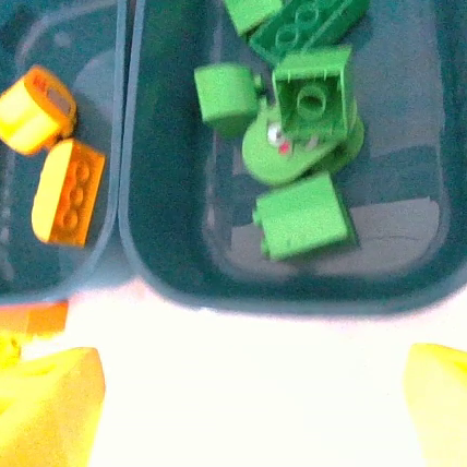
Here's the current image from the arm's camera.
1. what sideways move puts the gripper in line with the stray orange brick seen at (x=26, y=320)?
About 13.3 centimeters to the left.
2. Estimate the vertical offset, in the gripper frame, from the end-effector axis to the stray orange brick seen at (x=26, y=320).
It's 10.1 centimeters down in the gripper's frame.
